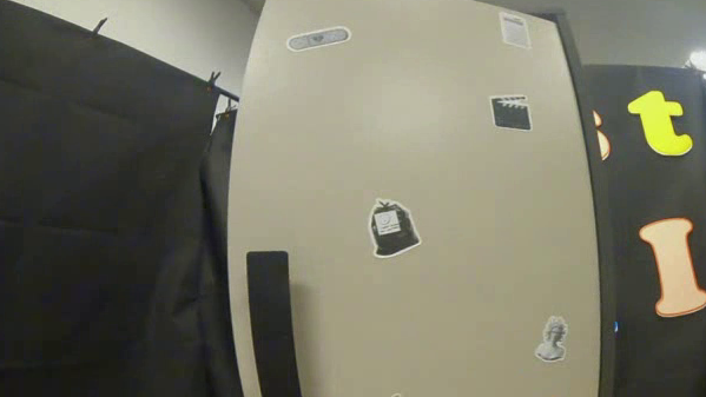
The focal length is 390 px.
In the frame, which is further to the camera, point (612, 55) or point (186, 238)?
point (612, 55)

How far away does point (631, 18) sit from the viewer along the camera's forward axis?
1666mm

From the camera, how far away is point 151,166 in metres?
1.191

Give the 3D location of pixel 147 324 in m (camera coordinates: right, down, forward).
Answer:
(-0.654, 0.395, 0.974)

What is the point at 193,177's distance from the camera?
1.151 metres

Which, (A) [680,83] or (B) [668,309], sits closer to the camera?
(B) [668,309]

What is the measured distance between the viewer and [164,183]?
1.161 m

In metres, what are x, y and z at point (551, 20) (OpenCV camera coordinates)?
(0.236, -0.277, 0.393)

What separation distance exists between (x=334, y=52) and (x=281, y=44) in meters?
0.057

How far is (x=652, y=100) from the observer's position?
89.6cm

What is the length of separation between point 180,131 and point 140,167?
0.210 m

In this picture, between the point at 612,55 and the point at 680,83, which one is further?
the point at 612,55

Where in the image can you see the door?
(415, 166)

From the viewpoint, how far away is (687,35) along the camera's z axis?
1.534m

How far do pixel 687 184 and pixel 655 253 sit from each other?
0.275m

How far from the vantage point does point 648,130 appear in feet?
2.839

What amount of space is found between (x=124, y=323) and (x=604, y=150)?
1502 mm

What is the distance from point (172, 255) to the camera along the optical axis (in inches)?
41.32
